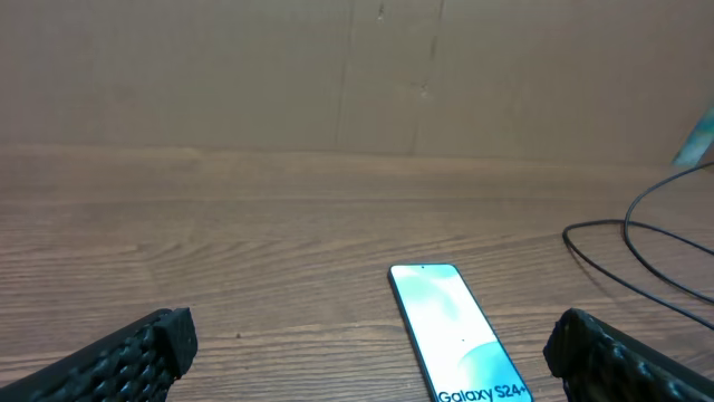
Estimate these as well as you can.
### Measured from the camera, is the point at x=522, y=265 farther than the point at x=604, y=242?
no

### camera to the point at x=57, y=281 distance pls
It's 0.31 metres away.

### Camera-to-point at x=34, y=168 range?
About 0.46 metres from the camera.

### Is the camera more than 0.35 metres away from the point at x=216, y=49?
yes

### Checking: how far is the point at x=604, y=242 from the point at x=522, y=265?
Roughly 0.16 metres.

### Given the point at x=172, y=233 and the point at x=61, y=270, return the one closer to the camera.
Pretty sure it's the point at x=61, y=270.

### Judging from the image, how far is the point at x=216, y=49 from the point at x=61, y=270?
Around 0.35 metres, point to point.

